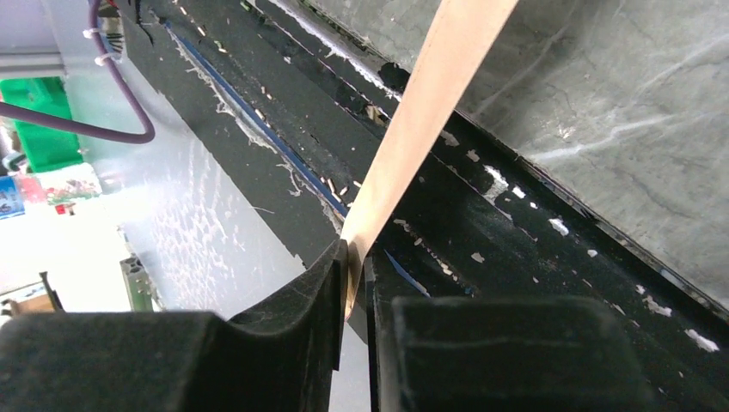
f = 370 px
The segment joining the strip at [421, 129] and the surface at [683, 311] has a length of 3 inches.
The strip at [421, 129] appears at a camera distance of 4 inches.
The z-distance from the camera to the surface at [274, 285] is 10 inches.
Judging by eye, the surface at [693, 361] is 3 inches from the camera.
The surface at [674, 284] appears at a camera distance of 4 inches.
